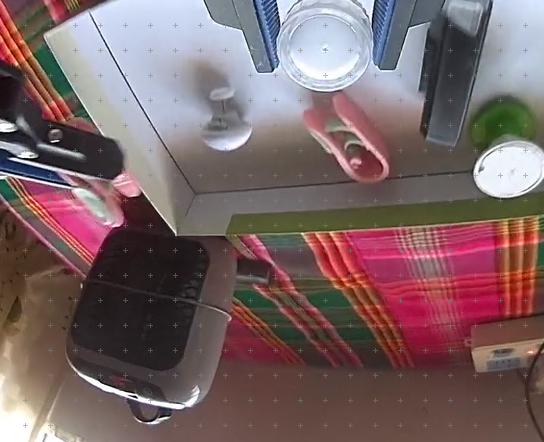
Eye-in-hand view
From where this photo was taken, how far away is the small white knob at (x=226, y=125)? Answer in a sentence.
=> The camera sees the small white knob at (x=226, y=125) at a depth of 20.2 cm.
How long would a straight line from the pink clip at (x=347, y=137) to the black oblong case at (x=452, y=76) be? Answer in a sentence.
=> The distance of the pink clip at (x=347, y=137) from the black oblong case at (x=452, y=76) is about 6.6 cm.
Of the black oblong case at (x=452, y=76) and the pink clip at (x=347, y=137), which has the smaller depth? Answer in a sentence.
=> Measured from the camera, the closer of the black oblong case at (x=452, y=76) and the pink clip at (x=347, y=137) is the black oblong case.
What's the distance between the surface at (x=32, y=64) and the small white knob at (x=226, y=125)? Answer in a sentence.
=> The direct distance between the surface at (x=32, y=64) and the small white knob at (x=226, y=125) works out to 14.7 cm.
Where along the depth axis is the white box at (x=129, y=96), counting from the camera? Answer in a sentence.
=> The white box at (x=129, y=96) lies at roughly 22.1 cm from the camera.
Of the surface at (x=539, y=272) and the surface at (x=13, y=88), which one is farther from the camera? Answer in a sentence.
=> Between the surface at (x=539, y=272) and the surface at (x=13, y=88), the one that lies farther from the camera is the surface at (x=539, y=272).
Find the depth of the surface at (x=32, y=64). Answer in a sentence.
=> The z-distance from the camera to the surface at (x=32, y=64) is 22.8 cm.
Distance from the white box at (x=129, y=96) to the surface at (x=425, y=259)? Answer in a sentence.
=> The vector from the surface at (x=425, y=259) to the white box at (x=129, y=96) has a length of 21.9 cm.
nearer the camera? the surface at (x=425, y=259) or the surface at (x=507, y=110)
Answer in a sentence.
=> Out of the surface at (x=425, y=259) and the surface at (x=507, y=110), closest to the camera is the surface at (x=507, y=110).
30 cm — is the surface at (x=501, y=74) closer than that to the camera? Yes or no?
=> yes
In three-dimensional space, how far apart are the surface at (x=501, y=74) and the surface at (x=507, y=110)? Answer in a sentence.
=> The distance separating the surface at (x=501, y=74) and the surface at (x=507, y=110) is roughly 1.8 cm.
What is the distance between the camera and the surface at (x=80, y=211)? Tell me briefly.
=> The camera depth at the surface at (x=80, y=211) is 35.3 cm.
